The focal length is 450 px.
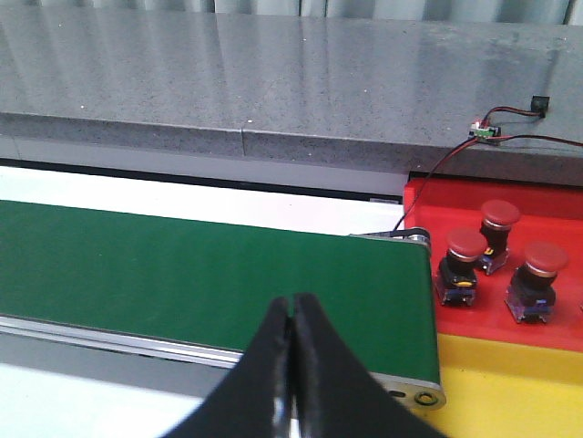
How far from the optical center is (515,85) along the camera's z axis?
700 mm

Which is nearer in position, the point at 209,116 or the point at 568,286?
the point at 568,286

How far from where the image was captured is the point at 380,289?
390mm

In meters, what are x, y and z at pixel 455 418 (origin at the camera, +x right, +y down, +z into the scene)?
(0.135, 0.169, 0.366)

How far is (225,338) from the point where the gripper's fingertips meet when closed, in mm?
249

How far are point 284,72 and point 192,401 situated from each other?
0.55 m

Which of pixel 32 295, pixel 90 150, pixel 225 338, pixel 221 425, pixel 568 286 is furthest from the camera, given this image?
pixel 90 150

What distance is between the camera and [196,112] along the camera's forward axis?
0.63m

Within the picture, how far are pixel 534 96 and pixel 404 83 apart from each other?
0.18 metres

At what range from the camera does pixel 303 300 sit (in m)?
0.11

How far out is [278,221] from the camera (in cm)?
58.1

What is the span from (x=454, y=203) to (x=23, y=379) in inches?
20.29

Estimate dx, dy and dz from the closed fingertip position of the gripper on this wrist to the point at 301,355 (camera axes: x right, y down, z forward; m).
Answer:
(0.000, -0.003, -0.029)

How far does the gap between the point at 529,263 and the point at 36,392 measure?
451 millimetres

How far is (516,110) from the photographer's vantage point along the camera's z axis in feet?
1.95

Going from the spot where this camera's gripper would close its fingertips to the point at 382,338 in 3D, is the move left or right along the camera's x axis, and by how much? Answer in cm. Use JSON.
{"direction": "right", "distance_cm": 6.9}

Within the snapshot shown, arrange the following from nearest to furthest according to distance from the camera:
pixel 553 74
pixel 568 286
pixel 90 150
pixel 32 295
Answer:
pixel 32 295 → pixel 568 286 → pixel 90 150 → pixel 553 74

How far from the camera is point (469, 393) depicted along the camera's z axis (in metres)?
0.38

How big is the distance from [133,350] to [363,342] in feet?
0.60

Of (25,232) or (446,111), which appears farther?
(446,111)

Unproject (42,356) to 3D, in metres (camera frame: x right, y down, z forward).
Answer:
(-0.232, 0.139, 0.426)

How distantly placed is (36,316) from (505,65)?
782 millimetres

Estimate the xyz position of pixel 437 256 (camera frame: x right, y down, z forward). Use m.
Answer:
(0.172, 0.056, 0.519)

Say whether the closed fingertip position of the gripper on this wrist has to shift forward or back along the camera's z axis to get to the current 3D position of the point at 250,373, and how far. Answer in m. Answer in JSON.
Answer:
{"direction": "back", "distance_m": 0.038}

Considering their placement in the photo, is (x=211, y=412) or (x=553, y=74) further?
(x=553, y=74)

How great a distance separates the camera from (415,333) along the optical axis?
0.35 metres

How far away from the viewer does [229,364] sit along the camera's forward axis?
0.35 m
